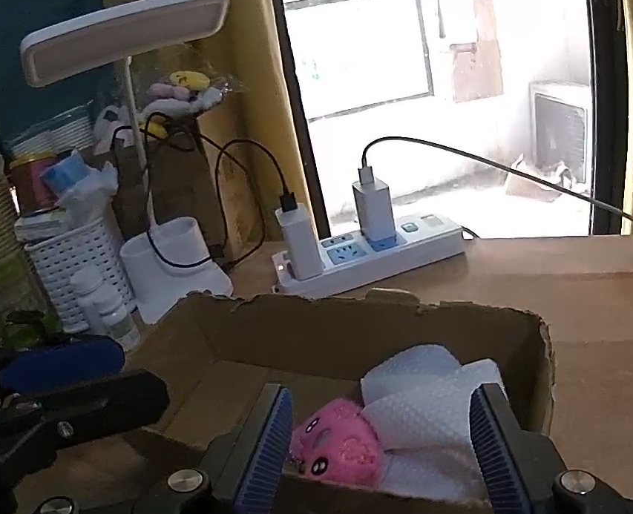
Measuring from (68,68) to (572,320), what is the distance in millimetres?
424

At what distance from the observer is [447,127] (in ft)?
6.279

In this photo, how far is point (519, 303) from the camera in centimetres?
35.7

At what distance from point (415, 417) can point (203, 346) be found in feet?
0.656

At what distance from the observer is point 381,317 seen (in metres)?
0.286

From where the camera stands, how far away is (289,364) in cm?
34.1

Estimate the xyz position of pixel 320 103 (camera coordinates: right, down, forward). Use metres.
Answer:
(0.008, -0.714, 2.050)

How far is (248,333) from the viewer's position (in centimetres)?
34.4

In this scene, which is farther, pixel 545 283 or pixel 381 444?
pixel 545 283

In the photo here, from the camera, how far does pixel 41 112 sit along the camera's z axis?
0.584 meters

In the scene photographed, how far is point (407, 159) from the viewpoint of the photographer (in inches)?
82.77

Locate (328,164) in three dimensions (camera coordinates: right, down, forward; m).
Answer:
(0.050, -0.427, 2.081)

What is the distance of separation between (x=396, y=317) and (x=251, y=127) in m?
0.384

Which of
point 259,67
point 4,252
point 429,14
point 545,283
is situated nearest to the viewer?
point 545,283

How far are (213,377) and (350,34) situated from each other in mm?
1831

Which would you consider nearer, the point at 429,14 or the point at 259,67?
the point at 259,67

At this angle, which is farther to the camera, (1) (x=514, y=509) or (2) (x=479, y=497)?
(2) (x=479, y=497)

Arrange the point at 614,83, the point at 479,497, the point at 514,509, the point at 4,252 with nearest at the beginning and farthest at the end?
the point at 514,509 < the point at 479,497 < the point at 4,252 < the point at 614,83

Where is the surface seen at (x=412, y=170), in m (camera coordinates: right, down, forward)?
(0.451, -0.414, 2.127)

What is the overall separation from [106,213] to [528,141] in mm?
1790

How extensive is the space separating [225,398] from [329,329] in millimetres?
102

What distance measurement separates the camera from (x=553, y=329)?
31.6 cm

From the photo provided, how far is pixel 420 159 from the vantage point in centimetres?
211.2
